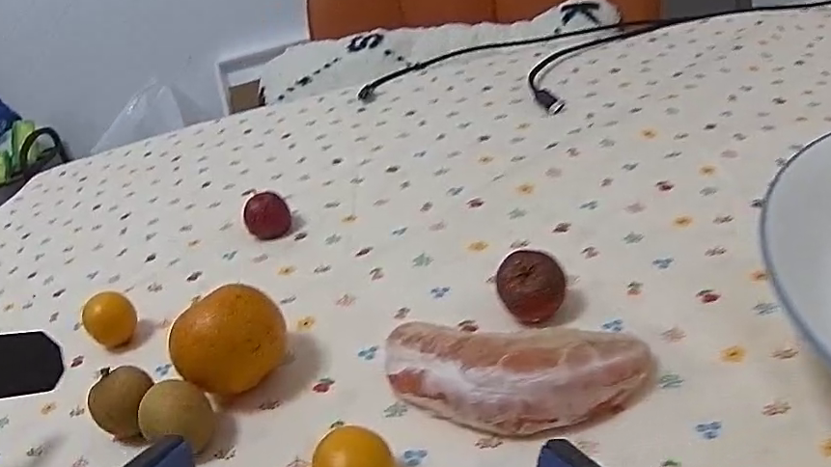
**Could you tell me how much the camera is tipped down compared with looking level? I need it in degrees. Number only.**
29

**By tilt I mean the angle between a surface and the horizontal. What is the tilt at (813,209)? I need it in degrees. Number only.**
45

